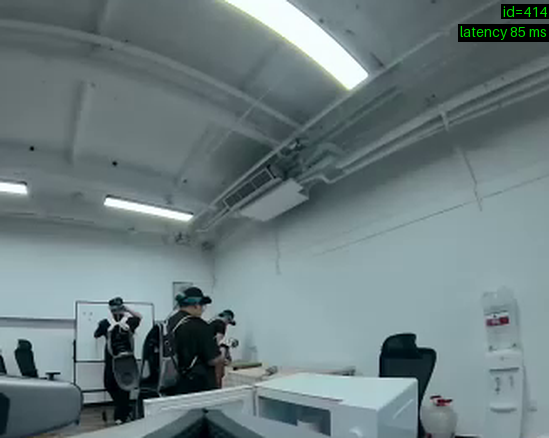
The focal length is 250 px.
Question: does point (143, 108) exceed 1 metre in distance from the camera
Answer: Yes.

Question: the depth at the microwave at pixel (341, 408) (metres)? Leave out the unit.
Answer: 0.47

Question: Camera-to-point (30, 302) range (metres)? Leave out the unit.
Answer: 2.44

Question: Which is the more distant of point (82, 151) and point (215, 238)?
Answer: point (215, 238)

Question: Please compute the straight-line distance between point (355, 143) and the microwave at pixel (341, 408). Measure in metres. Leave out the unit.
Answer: 2.82

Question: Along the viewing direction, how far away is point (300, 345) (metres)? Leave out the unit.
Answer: 3.11

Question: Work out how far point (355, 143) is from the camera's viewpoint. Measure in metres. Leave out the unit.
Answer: 2.91

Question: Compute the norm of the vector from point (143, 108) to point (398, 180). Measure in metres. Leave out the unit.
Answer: 2.80

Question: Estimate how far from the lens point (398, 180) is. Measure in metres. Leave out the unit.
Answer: 2.85

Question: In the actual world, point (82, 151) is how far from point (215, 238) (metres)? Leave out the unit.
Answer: 3.01

